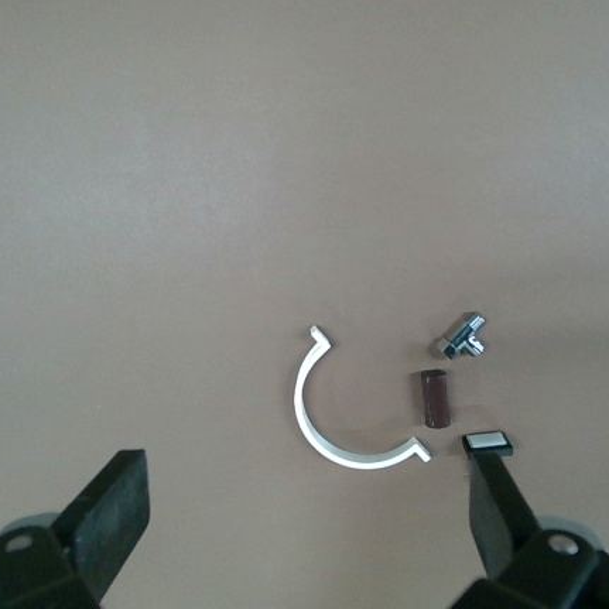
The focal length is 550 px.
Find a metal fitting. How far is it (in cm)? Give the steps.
Position in the image: (459, 339)
Edges: (455, 327), (479, 353)
Apparent size = sqrt((479 - 455)**2 + (353 - 327)**2) = 35 px
Actual size ~ 4.1 cm
Depth = focal length * actual size / apparent size = 550 * 4.1 / 35 = 64.4 cm
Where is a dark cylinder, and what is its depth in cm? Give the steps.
Position in the image: (431, 379)
Edges: (432, 371), (438, 427)
Apparent size = sqrt((438 - 432)**2 + (427 - 371)**2) = 56 px
Actual size ~ 6.4 cm
Depth = focal length * actual size / apparent size = 550 * 6.4 / 56 = 62.9 cm
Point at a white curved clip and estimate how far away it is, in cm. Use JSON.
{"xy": [362, 461], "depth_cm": 62.6}
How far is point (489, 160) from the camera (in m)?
0.613
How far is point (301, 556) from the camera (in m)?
0.654
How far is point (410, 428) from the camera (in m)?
0.641
